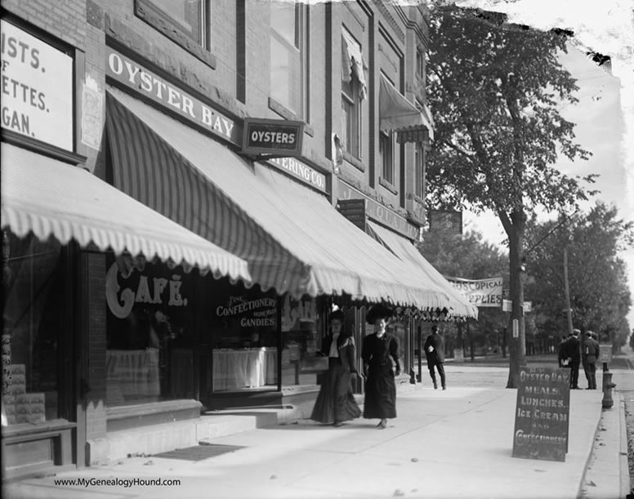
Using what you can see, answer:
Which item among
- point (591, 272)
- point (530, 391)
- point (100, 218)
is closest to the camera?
point (100, 218)

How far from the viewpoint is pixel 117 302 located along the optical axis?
9.34 meters

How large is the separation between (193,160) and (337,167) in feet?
24.1

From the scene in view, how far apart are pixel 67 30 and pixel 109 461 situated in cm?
450

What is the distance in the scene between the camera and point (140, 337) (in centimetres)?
978

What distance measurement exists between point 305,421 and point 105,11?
23.5ft

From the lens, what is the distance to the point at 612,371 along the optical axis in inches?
1554

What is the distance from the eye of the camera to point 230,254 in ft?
26.3

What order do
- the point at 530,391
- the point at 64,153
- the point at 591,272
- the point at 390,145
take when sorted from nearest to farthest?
the point at 64,153, the point at 530,391, the point at 390,145, the point at 591,272

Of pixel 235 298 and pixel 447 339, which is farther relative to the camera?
pixel 447 339

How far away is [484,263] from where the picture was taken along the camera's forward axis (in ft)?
195

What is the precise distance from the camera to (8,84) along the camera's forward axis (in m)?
7.02

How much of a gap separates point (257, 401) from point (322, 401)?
1.23 m

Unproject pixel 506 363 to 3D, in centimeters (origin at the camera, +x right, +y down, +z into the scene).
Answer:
(1173, 709, 4862)

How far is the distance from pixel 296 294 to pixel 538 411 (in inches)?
131

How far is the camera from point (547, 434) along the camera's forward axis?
363 inches

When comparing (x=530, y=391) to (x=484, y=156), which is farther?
(x=484, y=156)

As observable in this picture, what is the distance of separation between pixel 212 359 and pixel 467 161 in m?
18.2

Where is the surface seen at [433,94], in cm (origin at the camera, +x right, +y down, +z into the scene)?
(422, -563, 2841)

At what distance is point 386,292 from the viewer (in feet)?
35.9

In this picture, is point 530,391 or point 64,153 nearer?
point 64,153

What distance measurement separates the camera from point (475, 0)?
6648 millimetres

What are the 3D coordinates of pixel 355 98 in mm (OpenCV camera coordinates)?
(910, -3543, 18375)
